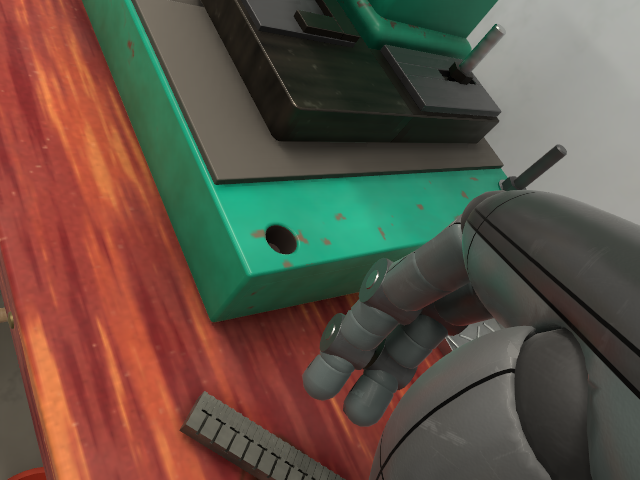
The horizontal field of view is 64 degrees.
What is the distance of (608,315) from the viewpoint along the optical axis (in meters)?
0.077

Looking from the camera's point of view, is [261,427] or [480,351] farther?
[261,427]

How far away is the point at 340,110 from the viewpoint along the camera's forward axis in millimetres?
282

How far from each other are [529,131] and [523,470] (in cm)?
57.3

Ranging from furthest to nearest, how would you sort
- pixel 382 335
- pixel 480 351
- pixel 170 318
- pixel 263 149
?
pixel 263 149, pixel 170 318, pixel 382 335, pixel 480 351

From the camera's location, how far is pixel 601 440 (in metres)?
0.069

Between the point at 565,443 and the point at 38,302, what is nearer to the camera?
the point at 565,443

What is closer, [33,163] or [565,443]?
[565,443]

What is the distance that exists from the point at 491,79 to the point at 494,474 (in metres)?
0.608

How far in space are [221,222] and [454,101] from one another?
199mm

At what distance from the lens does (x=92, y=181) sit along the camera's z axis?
10.46 inches

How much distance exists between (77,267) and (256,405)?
0.345 ft

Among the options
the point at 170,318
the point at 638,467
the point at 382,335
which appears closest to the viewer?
the point at 638,467

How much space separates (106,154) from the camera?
0.280 m

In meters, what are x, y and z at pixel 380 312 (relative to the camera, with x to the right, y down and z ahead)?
(0.022, 0.026, 0.185)

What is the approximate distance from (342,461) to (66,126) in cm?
22.7

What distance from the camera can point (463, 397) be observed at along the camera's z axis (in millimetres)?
87

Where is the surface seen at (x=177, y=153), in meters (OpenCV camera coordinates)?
(-0.073, -0.044, 0.262)

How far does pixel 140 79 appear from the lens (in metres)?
0.285

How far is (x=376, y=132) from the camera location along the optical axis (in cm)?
31.9

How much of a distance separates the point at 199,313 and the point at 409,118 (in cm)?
17.6

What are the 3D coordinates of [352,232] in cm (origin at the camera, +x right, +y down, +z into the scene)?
(1.8, -0.4, 27.6)

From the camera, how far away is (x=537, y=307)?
0.093 meters
